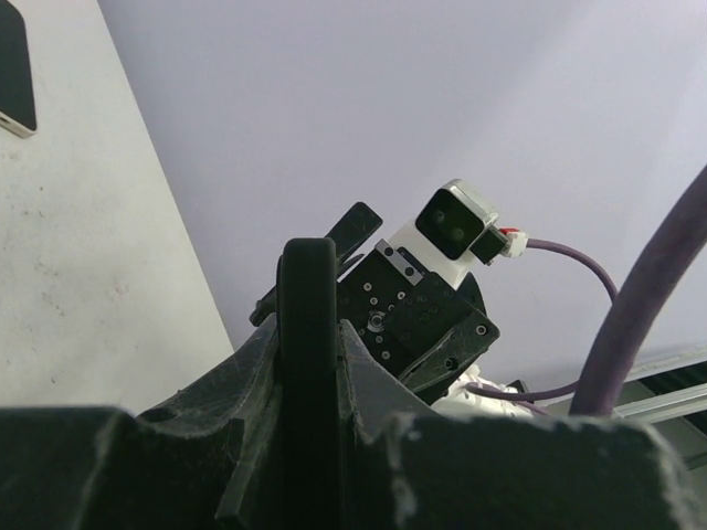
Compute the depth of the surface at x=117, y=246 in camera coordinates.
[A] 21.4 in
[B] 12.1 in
A

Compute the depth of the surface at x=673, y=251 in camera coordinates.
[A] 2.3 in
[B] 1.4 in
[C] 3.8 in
C

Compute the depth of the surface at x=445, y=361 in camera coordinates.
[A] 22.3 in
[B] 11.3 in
B

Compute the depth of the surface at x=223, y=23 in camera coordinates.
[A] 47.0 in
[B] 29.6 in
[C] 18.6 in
B

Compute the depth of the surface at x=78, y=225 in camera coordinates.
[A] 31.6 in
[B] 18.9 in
B

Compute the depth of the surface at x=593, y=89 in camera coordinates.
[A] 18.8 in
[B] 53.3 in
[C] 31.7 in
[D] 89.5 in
C

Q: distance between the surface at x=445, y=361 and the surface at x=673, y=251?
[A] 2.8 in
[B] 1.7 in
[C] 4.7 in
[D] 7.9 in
D

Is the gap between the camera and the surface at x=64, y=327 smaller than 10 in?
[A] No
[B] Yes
A

